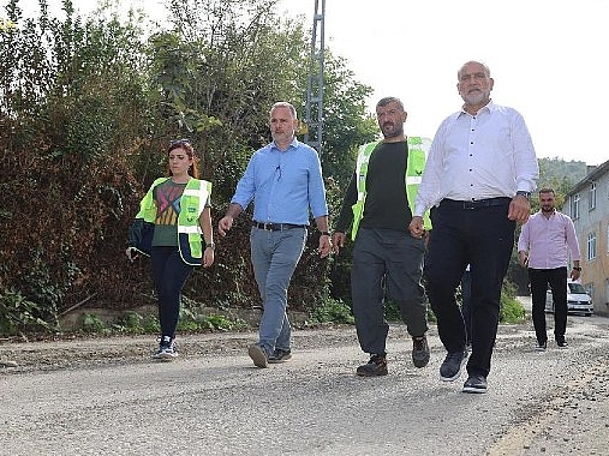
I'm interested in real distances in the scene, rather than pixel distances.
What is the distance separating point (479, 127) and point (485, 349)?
4.75ft

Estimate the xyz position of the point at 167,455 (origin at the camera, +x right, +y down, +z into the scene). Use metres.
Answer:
(-0.55, 0.91, 4.25)

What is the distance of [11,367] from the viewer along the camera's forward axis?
310 inches

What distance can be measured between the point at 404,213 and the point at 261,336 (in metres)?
1.48

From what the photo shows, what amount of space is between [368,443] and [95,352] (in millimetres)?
5288

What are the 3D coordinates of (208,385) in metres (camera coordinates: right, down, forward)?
(-0.60, 0.99, 6.71)

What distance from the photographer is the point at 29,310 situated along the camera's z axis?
39.6ft

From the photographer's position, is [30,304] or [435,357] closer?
[435,357]

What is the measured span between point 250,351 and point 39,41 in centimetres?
656

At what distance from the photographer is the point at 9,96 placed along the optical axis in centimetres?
1207

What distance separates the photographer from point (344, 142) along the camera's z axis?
153 ft

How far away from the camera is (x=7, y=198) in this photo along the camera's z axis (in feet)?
38.3

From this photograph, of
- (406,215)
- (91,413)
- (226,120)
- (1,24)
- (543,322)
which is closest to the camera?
(91,413)

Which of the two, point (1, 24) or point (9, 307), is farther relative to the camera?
point (9, 307)

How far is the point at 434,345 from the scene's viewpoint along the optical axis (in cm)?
1181

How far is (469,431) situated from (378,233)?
3.07 metres

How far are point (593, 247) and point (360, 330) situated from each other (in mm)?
63752

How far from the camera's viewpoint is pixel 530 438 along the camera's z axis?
4829mm

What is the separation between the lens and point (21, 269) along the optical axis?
471 inches

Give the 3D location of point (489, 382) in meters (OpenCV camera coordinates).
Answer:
(1.25, 1.04, 7.22)

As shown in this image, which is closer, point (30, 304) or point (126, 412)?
point (126, 412)

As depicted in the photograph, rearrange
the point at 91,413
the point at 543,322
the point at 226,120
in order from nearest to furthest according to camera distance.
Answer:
the point at 91,413 < the point at 543,322 < the point at 226,120

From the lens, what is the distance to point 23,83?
40.5ft
